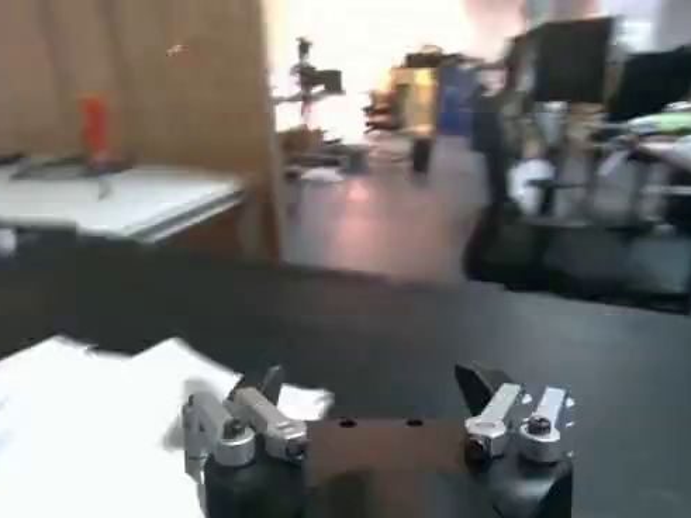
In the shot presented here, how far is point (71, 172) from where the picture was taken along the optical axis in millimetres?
1347

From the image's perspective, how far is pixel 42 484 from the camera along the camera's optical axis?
1.039ft

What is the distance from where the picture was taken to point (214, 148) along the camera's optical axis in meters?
1.51

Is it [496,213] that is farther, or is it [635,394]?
[496,213]

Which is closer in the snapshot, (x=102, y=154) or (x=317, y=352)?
(x=317, y=352)

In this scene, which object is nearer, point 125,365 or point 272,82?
point 125,365

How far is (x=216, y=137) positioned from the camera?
1.50 meters

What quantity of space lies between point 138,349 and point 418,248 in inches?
109.90

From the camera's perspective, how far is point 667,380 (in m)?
0.42

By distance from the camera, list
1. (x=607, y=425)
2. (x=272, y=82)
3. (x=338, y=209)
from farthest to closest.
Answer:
(x=338, y=209) → (x=272, y=82) → (x=607, y=425)

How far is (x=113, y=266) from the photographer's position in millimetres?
691

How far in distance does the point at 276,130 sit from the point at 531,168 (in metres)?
2.72

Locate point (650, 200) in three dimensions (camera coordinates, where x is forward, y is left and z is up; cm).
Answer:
(360.7, -243.2, 46.5)

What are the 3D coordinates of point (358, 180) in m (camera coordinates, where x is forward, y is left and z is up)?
(4.973, -0.137, 0.840)

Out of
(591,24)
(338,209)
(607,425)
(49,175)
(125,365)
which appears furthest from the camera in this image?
(338,209)

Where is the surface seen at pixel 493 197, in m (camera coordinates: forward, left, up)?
(1.508, -0.486, 0.201)

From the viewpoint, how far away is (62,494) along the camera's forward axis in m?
0.31

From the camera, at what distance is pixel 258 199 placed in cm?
133.3

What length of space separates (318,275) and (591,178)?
1.80 m

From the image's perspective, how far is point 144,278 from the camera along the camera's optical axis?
0.65 metres

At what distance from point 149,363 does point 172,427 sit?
0.343 feet

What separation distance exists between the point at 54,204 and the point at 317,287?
77.5 cm

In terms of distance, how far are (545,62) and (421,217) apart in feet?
6.18
